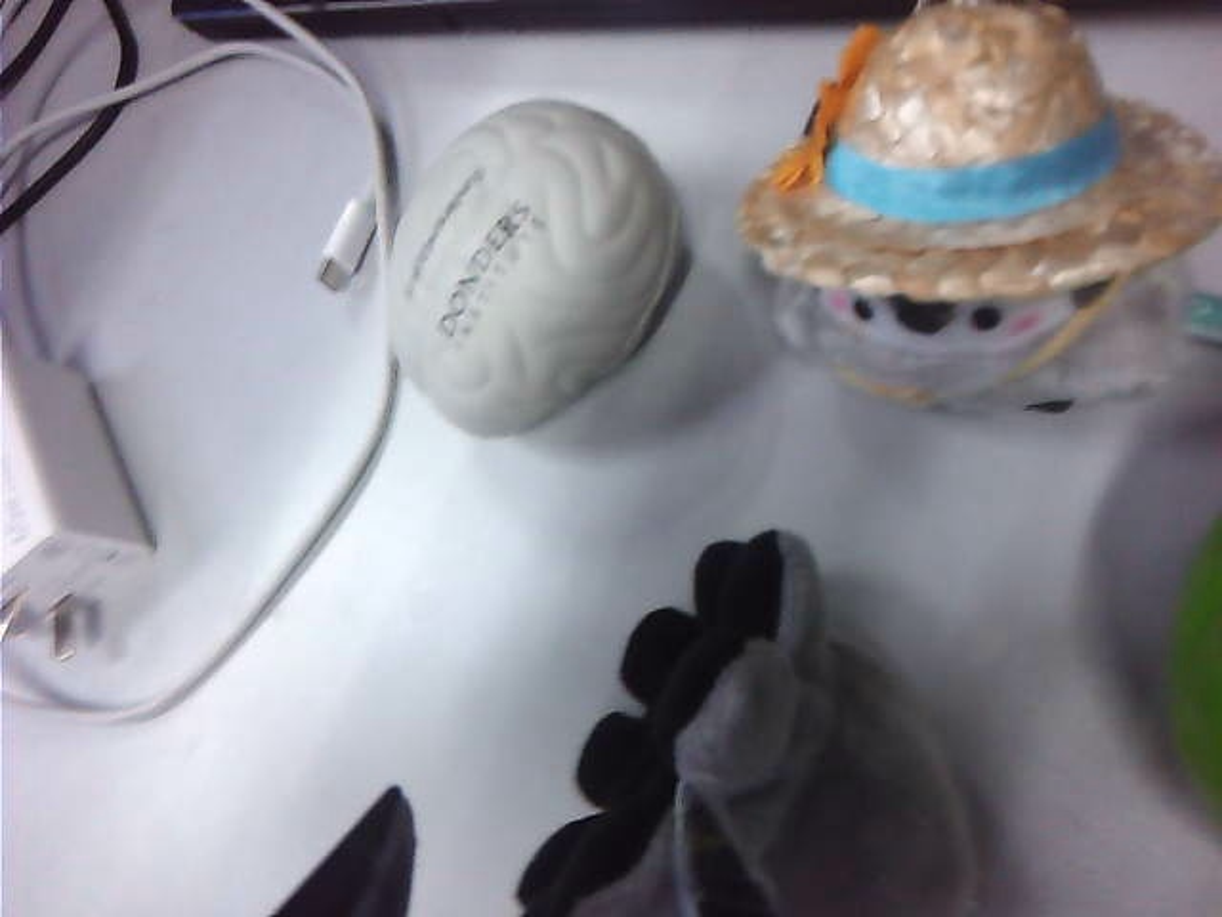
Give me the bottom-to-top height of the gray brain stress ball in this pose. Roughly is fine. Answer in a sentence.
It's 2 inches tall.
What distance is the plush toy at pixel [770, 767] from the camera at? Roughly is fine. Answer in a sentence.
It's roughly 4 inches from the lens.
